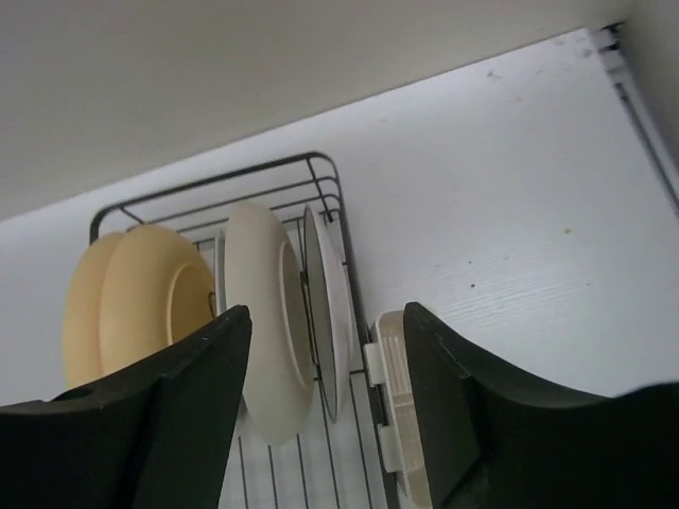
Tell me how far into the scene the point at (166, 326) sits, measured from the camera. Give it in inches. 11.7
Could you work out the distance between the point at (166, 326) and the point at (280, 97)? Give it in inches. 11.2
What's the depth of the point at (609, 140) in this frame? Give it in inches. 16.5
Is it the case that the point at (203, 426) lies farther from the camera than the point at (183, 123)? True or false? False.
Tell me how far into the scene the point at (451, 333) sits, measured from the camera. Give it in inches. 4.3
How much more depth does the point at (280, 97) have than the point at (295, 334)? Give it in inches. 6.2
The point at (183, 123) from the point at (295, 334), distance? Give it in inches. 11.8
